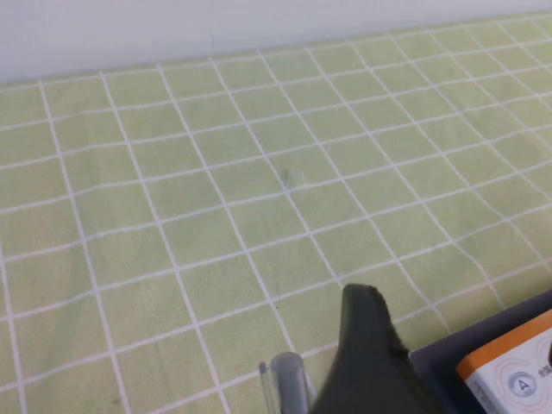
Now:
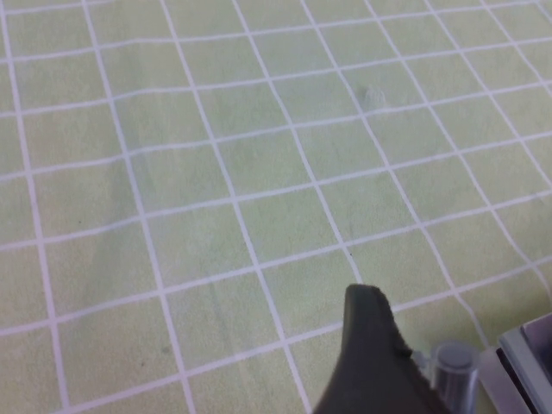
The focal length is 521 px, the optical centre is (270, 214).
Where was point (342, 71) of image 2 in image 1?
[269, 157]
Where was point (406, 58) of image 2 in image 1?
[323, 142]
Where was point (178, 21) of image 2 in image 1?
[130, 127]
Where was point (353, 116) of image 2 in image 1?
[278, 193]
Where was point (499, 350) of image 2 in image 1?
hidden
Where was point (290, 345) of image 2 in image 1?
[224, 389]
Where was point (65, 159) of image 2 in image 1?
[32, 247]
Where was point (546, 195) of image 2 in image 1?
[444, 246]
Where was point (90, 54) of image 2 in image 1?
[55, 160]
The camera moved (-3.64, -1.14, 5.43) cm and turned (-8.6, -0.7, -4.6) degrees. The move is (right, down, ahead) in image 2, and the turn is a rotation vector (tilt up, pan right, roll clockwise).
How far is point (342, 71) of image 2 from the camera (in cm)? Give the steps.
Match in image 1: (269, 157)
Lens distortion: small
Corrected for the turn = (269, 157) rotated by (8.6, 0.7, 4.6) degrees = (283, 76)
Disparity in x = 283 - 342 = -59 px
Pixels from centre = 283 - 270 = 13 px
Depth = (focal length · move right - pixels from centre · move ahead) / disparity = (521 · (-3.64) - 13 · 5.43) / (-59) = (-1896.44 - 70.59) / (-59) = -1967.03 / (-59) = 33.3 cm
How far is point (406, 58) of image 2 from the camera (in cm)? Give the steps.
Match in image 1: (323, 142)
Lens distortion: small
Corrected for the turn = (323, 142) rotated by (8.6, 0.7, 4.6) degrees = (340, 65)
Disparity in x = 340 - 406 = -66 px
Pixels from centre = 340 - 270 = 70 px
Depth = (focal length · move right - pixels from centre · move ahead) / disparity = (521 · (-3.64) - 70 · 5.43) / (-66) = (-1896.44 - 380.1) / (-66) = -2276.54 / (-66) = 34.5 cm
